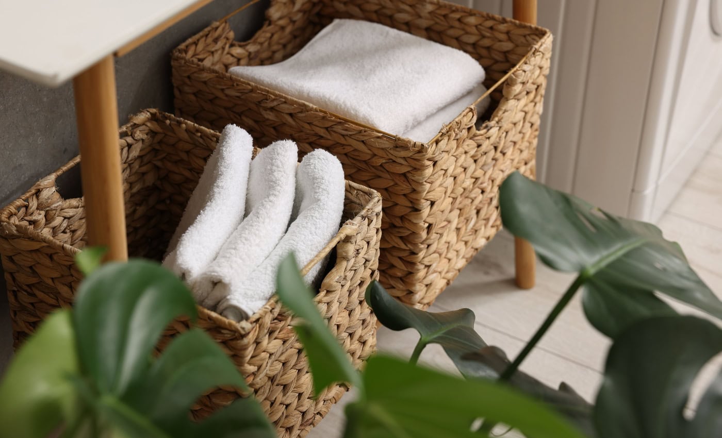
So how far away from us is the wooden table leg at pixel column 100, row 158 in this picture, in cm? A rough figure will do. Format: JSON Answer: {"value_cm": 107}
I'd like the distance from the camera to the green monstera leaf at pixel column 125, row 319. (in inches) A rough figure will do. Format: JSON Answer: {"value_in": 34}
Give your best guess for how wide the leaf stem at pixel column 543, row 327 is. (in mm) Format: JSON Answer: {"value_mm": 6}
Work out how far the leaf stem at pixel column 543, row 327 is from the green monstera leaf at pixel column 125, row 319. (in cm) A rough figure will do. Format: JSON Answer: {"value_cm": 35}
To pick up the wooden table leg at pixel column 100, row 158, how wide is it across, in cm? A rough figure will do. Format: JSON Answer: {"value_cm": 3}
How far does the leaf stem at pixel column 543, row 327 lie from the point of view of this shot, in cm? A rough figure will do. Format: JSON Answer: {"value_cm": 99}
